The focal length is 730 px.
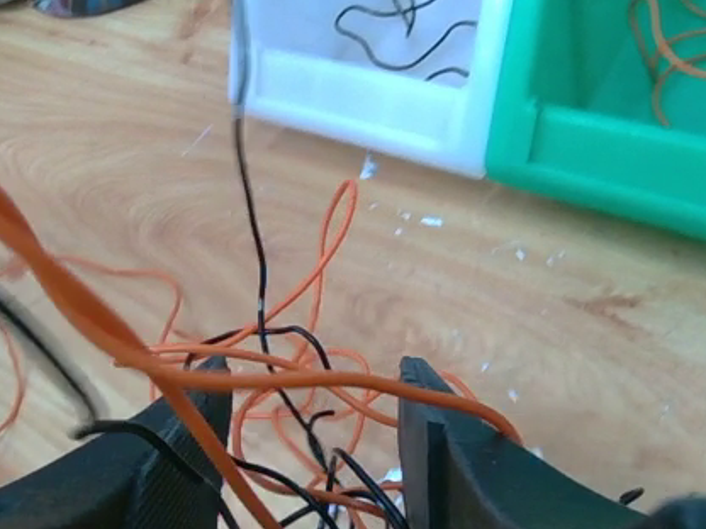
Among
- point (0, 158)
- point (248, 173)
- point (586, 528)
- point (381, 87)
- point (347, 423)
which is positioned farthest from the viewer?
point (0, 158)

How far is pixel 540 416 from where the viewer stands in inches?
9.04

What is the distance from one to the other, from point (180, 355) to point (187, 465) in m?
0.188

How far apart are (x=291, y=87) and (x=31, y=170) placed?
0.167 metres

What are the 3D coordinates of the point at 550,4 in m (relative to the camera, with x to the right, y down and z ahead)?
(0.061, -0.081, 0.229)

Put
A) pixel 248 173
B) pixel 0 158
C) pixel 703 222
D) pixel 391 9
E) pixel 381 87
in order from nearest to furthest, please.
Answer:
pixel 703 222, pixel 381 87, pixel 248 173, pixel 391 9, pixel 0 158

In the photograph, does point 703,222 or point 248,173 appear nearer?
point 703,222

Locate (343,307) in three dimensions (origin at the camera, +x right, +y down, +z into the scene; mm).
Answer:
(-4, 16, 275)

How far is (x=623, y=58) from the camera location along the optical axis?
0.966ft

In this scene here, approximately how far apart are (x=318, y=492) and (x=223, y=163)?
166 millimetres

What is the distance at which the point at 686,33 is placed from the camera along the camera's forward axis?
0.941 feet

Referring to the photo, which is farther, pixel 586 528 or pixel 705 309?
pixel 705 309

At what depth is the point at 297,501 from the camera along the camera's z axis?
0.774 ft

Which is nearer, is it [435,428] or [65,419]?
[435,428]

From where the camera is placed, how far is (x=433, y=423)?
0.105 metres

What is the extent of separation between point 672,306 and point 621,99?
0.091 m

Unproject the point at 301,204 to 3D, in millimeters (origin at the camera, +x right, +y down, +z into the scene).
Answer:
(-22, -25, 310)

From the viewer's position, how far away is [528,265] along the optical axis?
0.261 meters

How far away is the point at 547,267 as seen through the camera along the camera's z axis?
259mm

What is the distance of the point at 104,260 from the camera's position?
1.071 feet

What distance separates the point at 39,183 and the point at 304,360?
19.1 cm

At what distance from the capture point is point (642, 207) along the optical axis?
0.224 metres

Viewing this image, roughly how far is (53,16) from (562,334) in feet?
1.250
